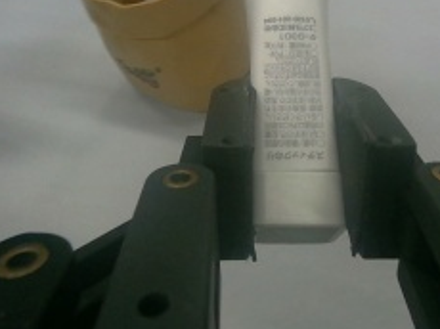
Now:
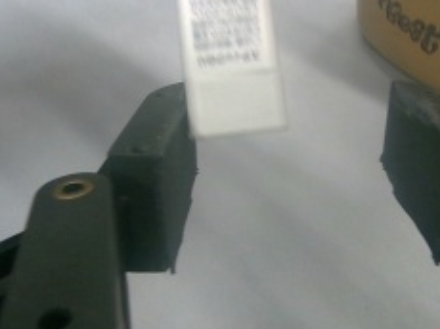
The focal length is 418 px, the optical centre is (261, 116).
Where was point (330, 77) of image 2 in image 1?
[115, 125]
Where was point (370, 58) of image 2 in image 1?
[145, 100]
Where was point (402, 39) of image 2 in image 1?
[140, 82]
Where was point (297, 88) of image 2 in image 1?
[90, 142]
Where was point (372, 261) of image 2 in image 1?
hidden
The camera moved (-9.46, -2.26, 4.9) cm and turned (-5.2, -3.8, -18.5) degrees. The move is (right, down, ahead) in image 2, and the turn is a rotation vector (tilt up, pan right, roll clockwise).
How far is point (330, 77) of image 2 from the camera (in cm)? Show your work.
Match in image 1: (115, 125)
Lens distortion: small
With the camera's turn undone = (115, 125) rotated by (5.2, 3.8, 18.5) degrees = (155, 46)
Disparity in x = 155 - 330 = -175 px
Pixels from centre = 155 - 261 = -106 px
Depth = (focal length · move right - pixels from centre · move ahead) / disparity = (418 · (-9.46) - (-106) · 4.9) / (-175) = (-3954.28 - (-519.4)) / (-175) = -3434.88 / (-175) = 19.6 cm
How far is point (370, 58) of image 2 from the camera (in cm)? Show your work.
Match in image 1: (145, 100)
Lens distortion: small
With the camera's turn undone = (145, 100) rotated by (5.2, 3.8, 18.5) degrees = (190, 31)
Disparity in x = 190 - 370 = -180 px
Pixels from centre = 190 - 261 = -71 px
Depth = (focal length · move right - pixels from centre · move ahead) / disparity = (418 · (-9.46) - (-71) · 4.9) / (-180) = (-3954.28 - (-347.9)) / (-180) = -3606.38 / (-180) = 20.0 cm
